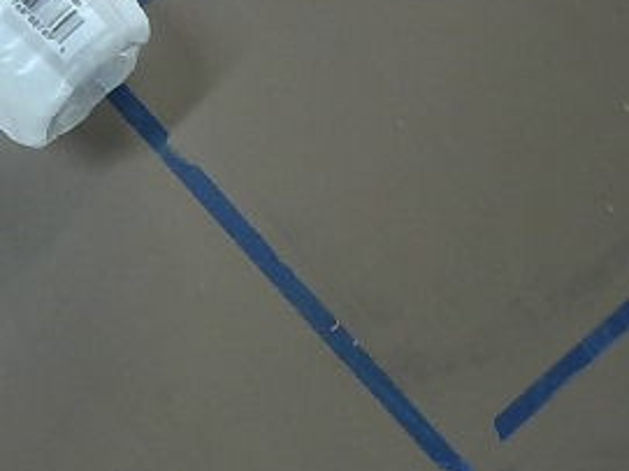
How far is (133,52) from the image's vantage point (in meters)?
0.416

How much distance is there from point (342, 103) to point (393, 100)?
0.86 inches

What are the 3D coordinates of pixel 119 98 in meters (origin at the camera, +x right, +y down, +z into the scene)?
(-0.084, -0.059, 0.459)

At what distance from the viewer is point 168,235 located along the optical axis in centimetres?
46.2

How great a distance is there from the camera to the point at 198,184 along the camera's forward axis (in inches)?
18.16

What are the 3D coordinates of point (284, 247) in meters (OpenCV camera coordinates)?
(-0.013, 0.005, 0.463)

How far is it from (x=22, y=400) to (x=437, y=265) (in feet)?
0.615

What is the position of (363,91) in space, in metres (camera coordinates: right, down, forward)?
(0.021, -0.062, 0.461)

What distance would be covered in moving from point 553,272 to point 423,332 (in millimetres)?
62

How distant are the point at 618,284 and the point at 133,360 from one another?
21.1 cm

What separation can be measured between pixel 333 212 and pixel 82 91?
12.1 centimetres

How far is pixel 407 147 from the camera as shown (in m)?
0.463

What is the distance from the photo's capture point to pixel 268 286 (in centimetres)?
46.4

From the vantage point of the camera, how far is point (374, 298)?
0.465 metres

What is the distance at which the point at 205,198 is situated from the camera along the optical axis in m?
0.462

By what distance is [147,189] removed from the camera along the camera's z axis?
46.1cm

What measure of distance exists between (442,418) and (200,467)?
0.106m

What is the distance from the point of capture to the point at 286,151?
46.2cm
